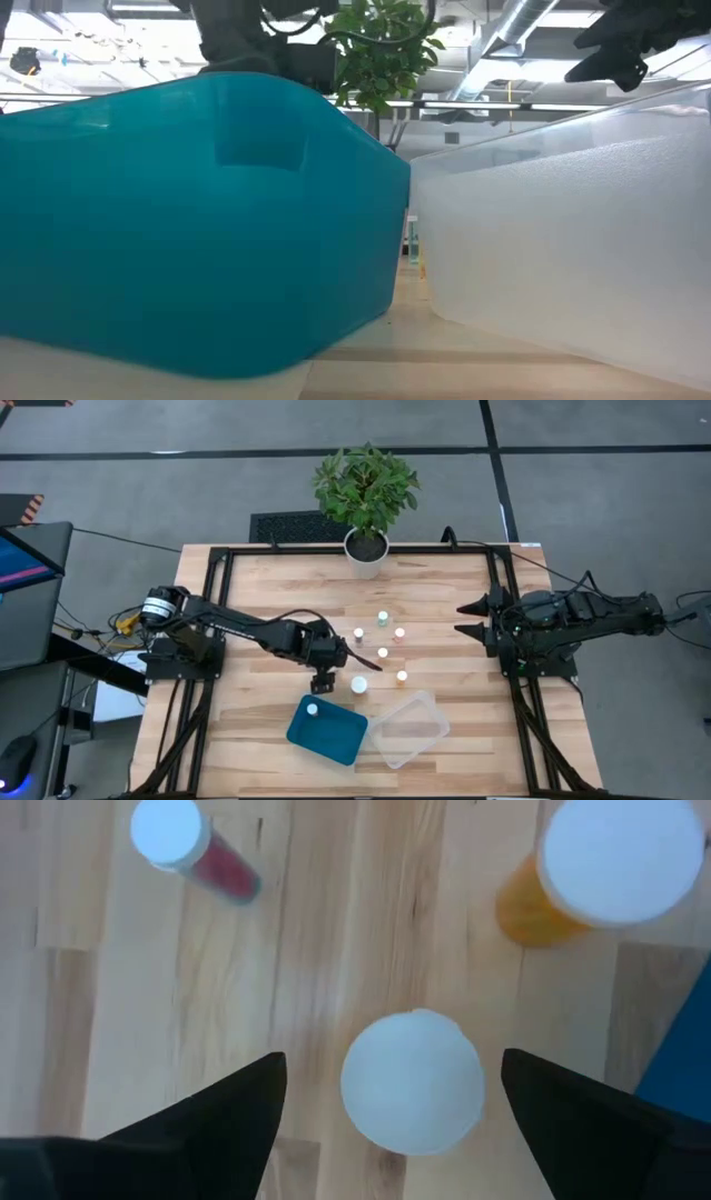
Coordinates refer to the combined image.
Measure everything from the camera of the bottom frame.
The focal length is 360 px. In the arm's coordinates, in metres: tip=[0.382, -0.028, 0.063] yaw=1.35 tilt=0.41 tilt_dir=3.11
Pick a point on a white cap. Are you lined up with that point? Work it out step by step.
White cap: pixel (412, 1084)
Where the gripper would land: (392, 1064)
Offset right in the picture ≈ 0.006 m
Offset up in the picture ≈ -0.006 m
Picture right, in the arm's axes = (cos(yaw), sin(yaw)) = (cos(1.35), sin(1.35)) = (0.219, 0.976)
Picture up, in the arm's axes = (-sin(yaw), cos(yaw)) = (-0.976, 0.219)
Move = offset right × picture right + offset up × picture up = 0.006 × (0.219, 0.976) + (-0.006) × (-0.976, 0.219) = (0.007, 0.005) m
Target = tip + move = (0.382, -0.028) + (0.007, 0.005) = (0.389, -0.023) m
Distance to move = √(0.007² + 0.005²) = 0.009 m
Lined up (within 0.02 m)? 0.009 < 0.02, so yes
